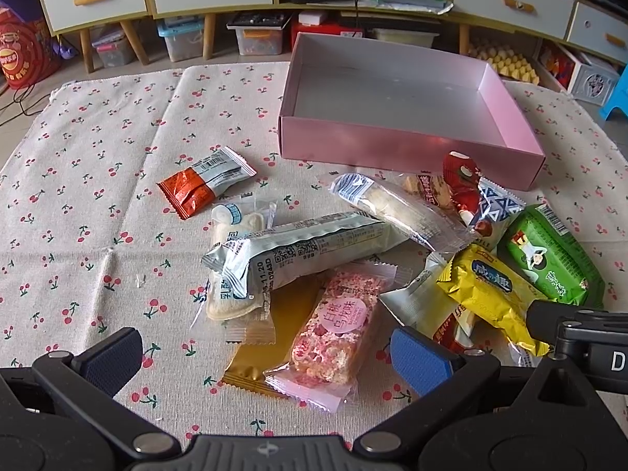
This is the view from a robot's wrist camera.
[request] Camera's view: is rightward or leftward the way to push the pink packet at (331, 345) so it ends up touching the small red packet at (192, 188)?
[reply] leftward
[request] Which of the pink packet at (331, 345) or the small red packet at (192, 188) would come nearer the other if slid leftward in the camera's view?
[reply] the pink packet
